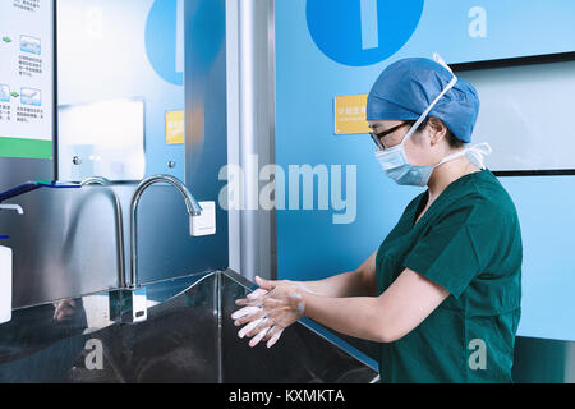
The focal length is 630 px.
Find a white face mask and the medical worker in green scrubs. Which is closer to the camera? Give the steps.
White face mask: at (424, 173), depth: about 142.0 cm
Medical worker in green scrubs: at (424, 252), depth: about 124.3 cm
Comparison: 124.3 < 142.0
Closer: medical worker in green scrubs
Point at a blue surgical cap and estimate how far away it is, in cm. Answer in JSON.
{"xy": [421, 92], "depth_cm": 134.9}
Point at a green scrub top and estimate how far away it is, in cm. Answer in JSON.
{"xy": [468, 274], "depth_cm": 122.5}
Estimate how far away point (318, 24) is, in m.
1.814
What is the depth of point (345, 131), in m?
1.793
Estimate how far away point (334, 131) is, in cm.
180.9
